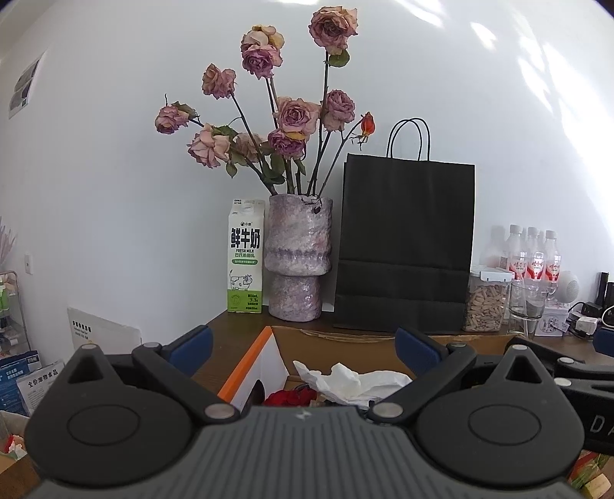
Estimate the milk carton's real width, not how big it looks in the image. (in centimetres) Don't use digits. seven centimetres
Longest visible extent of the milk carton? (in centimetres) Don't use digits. twenty-three centimetres
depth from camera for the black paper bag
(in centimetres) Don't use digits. fifty centimetres
